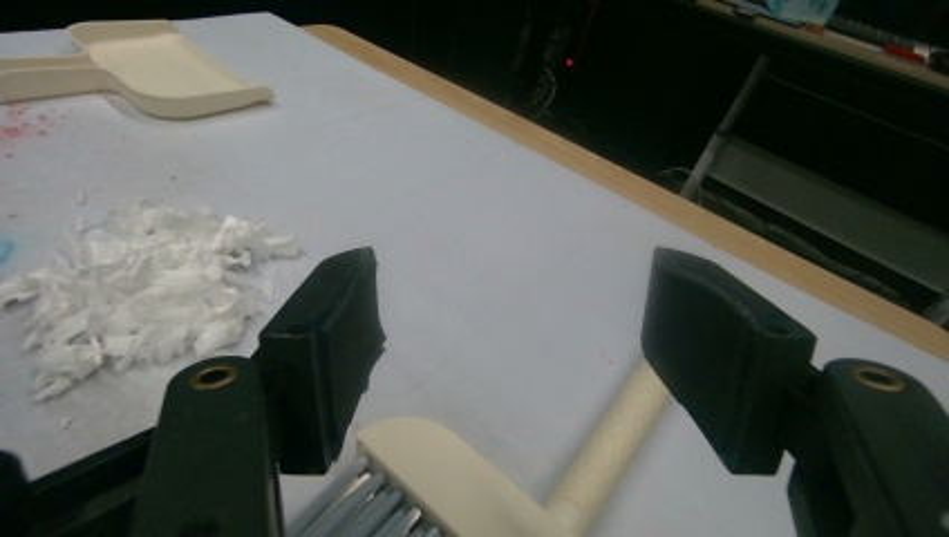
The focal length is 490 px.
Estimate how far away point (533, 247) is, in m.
0.349
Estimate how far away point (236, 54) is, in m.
0.497
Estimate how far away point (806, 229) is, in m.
1.486
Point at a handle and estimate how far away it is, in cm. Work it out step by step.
Position in the image: (600, 464)
Edge pixels: (592, 436), (629, 460)
Size in the image = sqrt((629 - 592)^2 + (460 - 436)^2) = 44 px
Real size: about 2.0 cm
Distance from the camera = focal length * real size / size in the image = 490 * 2.0 / 44 = 22.3 cm
